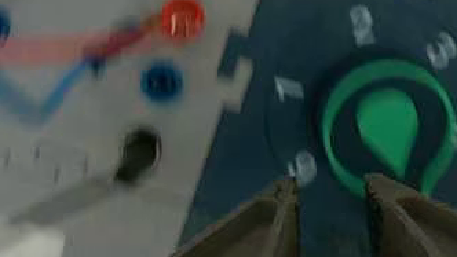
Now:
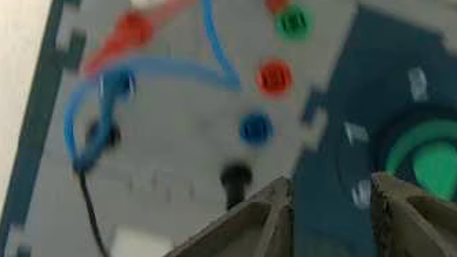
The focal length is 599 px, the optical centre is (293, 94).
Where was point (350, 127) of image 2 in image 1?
[281, 81]
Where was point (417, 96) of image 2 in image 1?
[361, 40]
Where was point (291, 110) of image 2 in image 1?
[206, 60]
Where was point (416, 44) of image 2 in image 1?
out of view
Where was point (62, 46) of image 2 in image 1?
out of view
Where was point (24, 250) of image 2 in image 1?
out of view
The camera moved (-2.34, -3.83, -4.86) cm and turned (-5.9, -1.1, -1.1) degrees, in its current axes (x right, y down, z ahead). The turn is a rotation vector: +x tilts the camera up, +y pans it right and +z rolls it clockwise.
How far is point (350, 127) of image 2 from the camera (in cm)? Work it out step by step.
Match in image 1: (281, 81)
Lens distortion: small
Corrected for the turn = (281, 81) rotated by (5.9, 1.1, 1.1) degrees = (293, 19)
Disparity in y = 19 - 127 = -108 px
Pixels from centre = 19 - 94 = -75 px
Depth = (focal length * move down - pixels from centre * move ahead) / disparity = (599 * (-3.83) - (-75) * (-4.86)) / (-108) = (-2294.17 - 364.5) / (-108) = -2658.67 / (-108) = 24.6 cm
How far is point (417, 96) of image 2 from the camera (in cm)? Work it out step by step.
Match in image 1: (361, 40)
Lens distortion: small
Corrected for the turn = (361, 40) rotated by (5.9, 1.1, 1.1) degrees = (375, -22)
Disparity in y = -22 - 96 = -118 px
Pixels from centre = -22 - 94 = -116 px
Depth = (focal length * move down - pixels from centre * move ahead) / disparity = (599 * (-3.83) - (-116) * (-4.86)) / (-118) = (-2294.17 - 563.76) / (-118) = -2857.93 / (-118) = 24.2 cm
